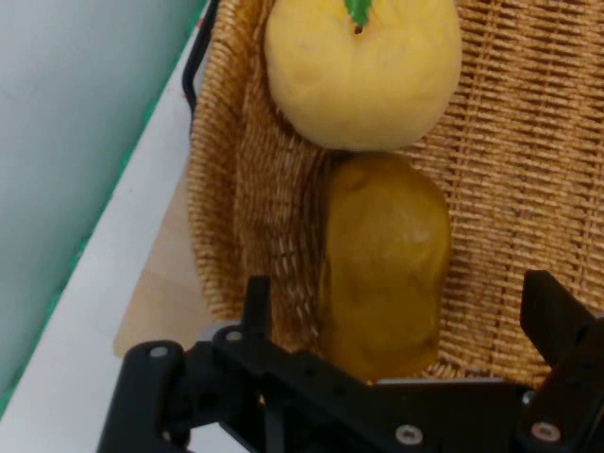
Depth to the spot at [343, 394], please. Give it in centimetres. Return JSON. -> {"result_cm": 10.6}
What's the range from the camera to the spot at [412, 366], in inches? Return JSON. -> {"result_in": 8.5}
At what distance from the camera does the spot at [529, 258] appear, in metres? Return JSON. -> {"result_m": 0.252}
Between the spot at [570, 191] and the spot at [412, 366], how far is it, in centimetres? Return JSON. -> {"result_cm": 10.9}
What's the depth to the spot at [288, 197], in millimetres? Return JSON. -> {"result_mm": 261}
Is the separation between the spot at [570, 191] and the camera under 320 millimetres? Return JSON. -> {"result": true}
